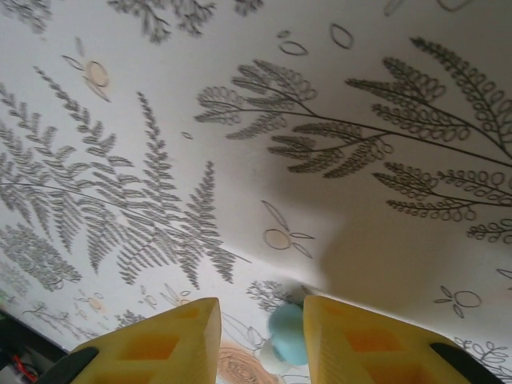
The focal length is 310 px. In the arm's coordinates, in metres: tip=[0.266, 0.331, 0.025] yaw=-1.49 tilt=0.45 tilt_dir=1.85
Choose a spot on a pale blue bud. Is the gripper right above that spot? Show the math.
Pale blue bud: at (286, 330)
Where the gripper would land: (279, 278)
Gap right in the image ≈ 0.006 m
Gap up in the image ≈ -0.009 m
Image right, in the arm's axes = (cos(yaw), sin(yaw)) = (cos(-1.49), sin(-1.49)) = (0.081, -0.997)
Image up, in the arm's axes = (-sin(yaw), cos(yaw)) = (0.997, 0.081)
Move = gap right × image right + gap up × image up = 0.006 × (0.081, -0.997) + (-0.009) × (0.997, 0.081) = (-0.008, -0.007) m
New position = tip + move = (0.266, 0.331) + (-0.008, -0.007) = (0.258, 0.324) m
Length of the move = √((-0.008)² + (-0.007)²) = 0.011 m
Lined up (within 0.02 m)? 0.011 < 0.02, so yes
